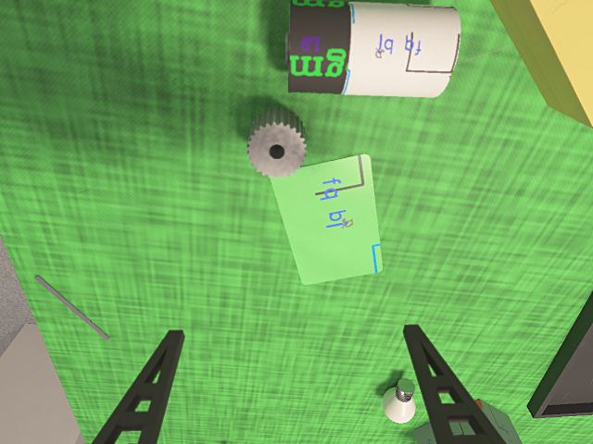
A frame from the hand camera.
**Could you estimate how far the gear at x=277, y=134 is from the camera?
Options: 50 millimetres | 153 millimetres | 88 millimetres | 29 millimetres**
153 millimetres

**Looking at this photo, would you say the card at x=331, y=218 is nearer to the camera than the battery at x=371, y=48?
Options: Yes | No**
No

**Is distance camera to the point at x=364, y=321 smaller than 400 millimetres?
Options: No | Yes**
Yes

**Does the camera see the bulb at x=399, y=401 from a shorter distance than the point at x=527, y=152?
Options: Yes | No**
No

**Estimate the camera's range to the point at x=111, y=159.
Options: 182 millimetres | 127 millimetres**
182 millimetres

